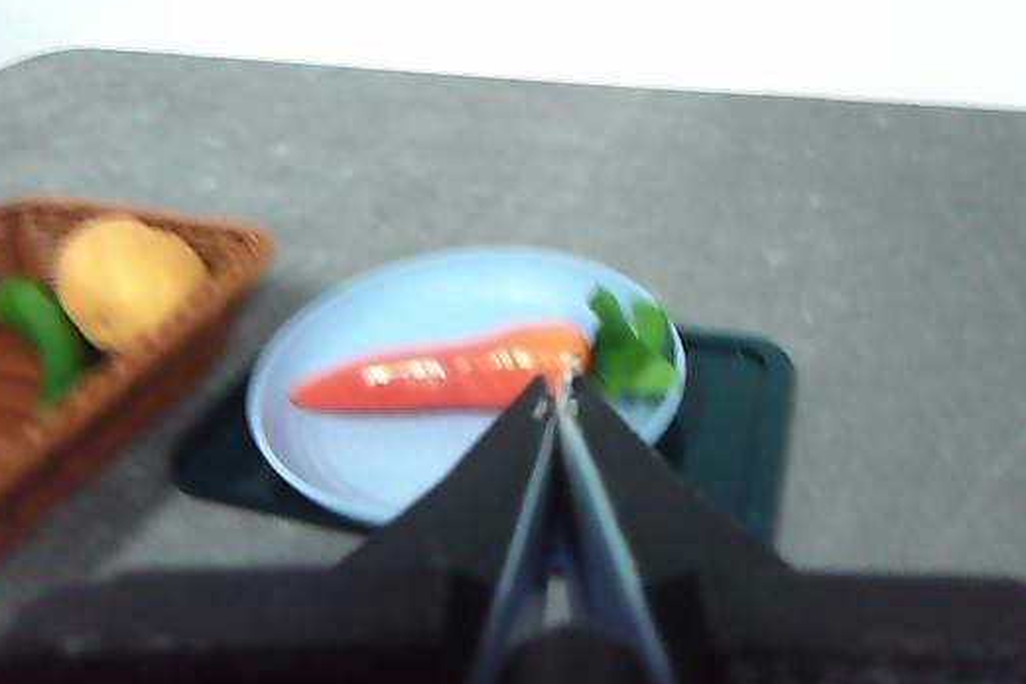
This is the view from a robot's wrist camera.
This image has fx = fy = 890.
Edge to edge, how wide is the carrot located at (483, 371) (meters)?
A gripper closing on the carrot located at (483, 371) needs an opening of about 0.029 m.

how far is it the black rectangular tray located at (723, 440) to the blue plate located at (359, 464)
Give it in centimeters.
Between the black rectangular tray located at (723, 440) and the blue plate located at (359, 464), the distance is 16.4 cm.

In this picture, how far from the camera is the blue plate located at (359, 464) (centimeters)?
The camera is separated from the blue plate located at (359, 464) by 39.5 cm.

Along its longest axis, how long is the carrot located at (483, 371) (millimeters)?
The estimate for the length of the carrot located at (483, 371) is 134 mm.

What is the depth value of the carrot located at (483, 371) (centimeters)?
The camera sees the carrot located at (483, 371) at a depth of 40.1 cm.

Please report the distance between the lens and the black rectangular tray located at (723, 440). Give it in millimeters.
The range from the camera to the black rectangular tray located at (723, 440) is 404 mm.

